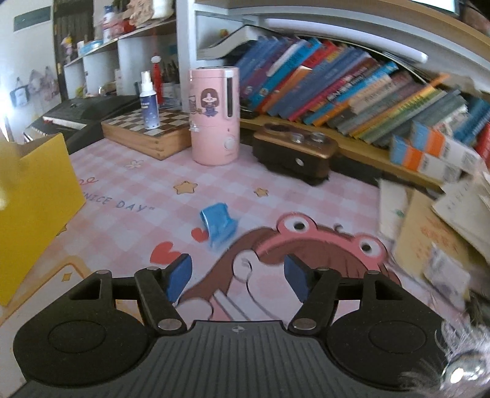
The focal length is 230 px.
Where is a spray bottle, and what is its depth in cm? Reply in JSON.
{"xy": [148, 101], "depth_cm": 37.8}
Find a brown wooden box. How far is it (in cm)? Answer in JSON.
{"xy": [294, 152], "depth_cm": 32.9}
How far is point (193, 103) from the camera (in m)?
0.328
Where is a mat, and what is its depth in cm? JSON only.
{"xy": [122, 183], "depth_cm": 34.3}
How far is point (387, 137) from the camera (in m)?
0.356
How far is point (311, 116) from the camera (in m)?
0.437
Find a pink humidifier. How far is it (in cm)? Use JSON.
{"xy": [214, 116], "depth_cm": 33.0}
